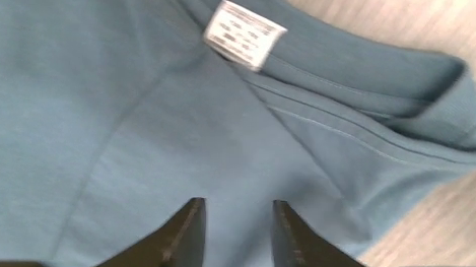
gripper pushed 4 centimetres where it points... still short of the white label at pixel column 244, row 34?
Yes.
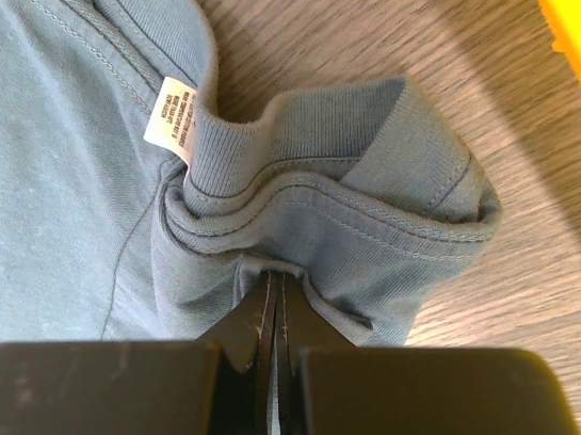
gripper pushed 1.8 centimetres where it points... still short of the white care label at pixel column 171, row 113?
Yes.
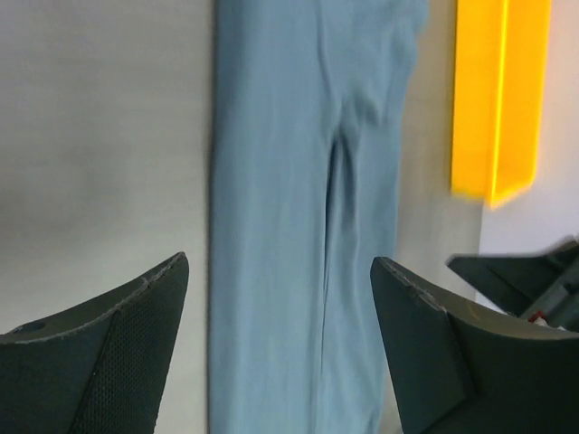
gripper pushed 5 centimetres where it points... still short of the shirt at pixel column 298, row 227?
Yes.
